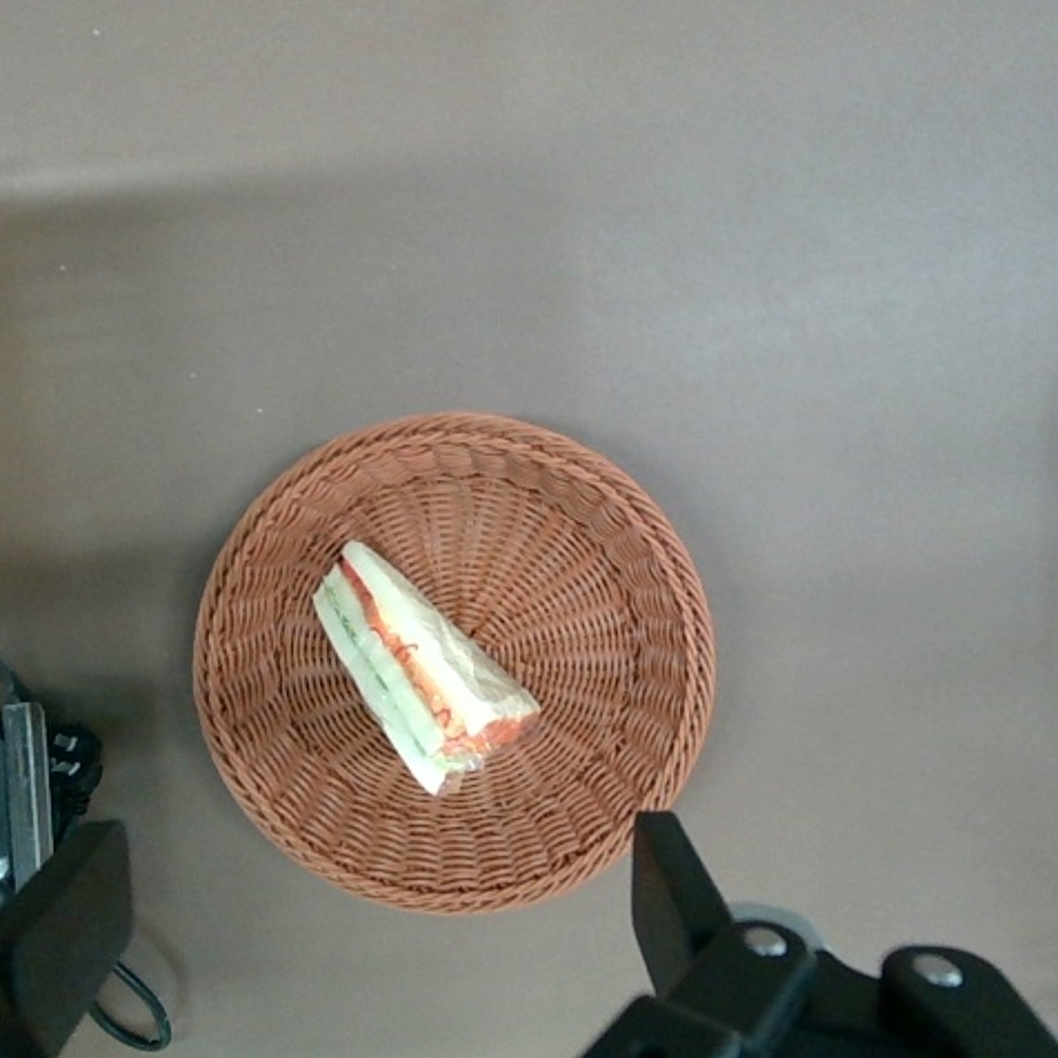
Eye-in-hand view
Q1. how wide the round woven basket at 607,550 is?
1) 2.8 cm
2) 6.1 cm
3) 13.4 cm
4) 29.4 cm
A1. 4

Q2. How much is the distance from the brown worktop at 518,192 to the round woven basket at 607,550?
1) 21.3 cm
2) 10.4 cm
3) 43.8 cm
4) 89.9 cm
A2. 1

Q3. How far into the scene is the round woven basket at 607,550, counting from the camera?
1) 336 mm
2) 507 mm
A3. 2

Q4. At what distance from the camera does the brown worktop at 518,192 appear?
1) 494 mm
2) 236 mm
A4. 1

